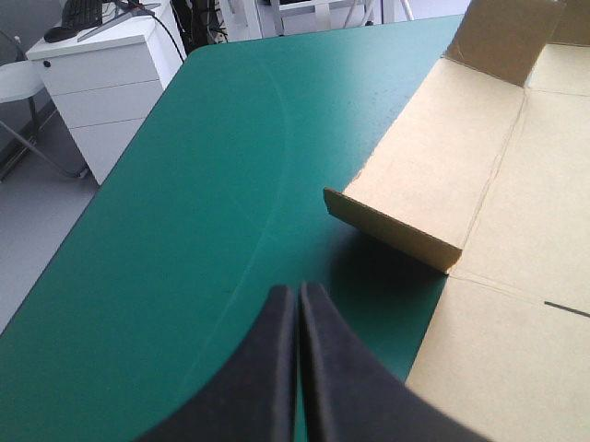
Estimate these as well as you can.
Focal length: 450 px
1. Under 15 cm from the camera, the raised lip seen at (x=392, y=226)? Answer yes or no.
No
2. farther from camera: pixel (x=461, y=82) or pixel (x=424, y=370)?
Pixel (x=461, y=82)
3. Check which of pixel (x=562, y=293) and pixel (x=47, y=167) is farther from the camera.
Pixel (x=47, y=167)
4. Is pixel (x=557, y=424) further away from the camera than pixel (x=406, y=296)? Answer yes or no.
No
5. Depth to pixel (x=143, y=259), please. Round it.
39 cm
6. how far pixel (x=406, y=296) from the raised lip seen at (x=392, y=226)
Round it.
5 cm
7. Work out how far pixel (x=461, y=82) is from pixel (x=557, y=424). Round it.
30 cm
